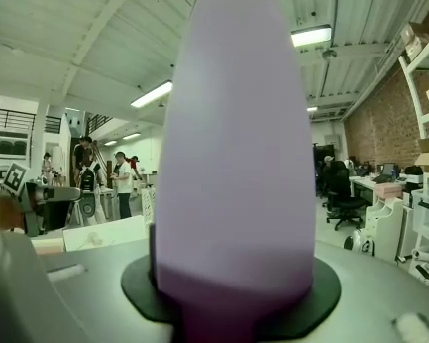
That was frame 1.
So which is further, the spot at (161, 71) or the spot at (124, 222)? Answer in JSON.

{"answer": "spot at (161, 71)"}

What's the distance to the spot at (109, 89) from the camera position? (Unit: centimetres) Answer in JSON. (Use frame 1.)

{"answer_cm": 267}

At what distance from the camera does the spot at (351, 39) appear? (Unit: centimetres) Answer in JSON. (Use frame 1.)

{"answer_cm": 113}

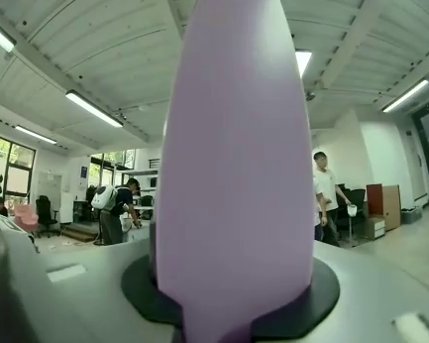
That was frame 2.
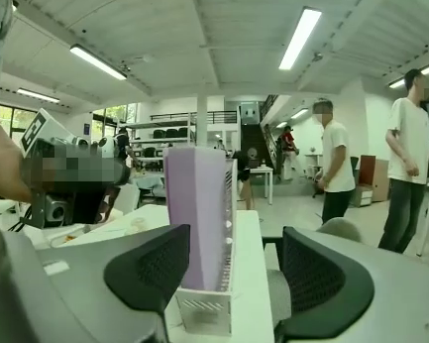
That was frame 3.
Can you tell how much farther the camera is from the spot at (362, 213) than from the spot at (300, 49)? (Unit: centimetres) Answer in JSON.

{"answer_cm": 48}

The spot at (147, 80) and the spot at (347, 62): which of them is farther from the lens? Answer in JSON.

{"answer": "spot at (147, 80)"}

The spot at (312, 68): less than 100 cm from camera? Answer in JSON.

{"answer": false}

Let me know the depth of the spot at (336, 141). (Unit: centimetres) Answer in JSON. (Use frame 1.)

{"answer_cm": 407}

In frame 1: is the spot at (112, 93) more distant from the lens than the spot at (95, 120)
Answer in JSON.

{"answer": false}

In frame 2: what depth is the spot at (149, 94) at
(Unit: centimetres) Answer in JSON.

{"answer_cm": 235}

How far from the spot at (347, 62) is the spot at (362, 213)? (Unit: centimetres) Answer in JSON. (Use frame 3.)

{"answer_cm": 292}

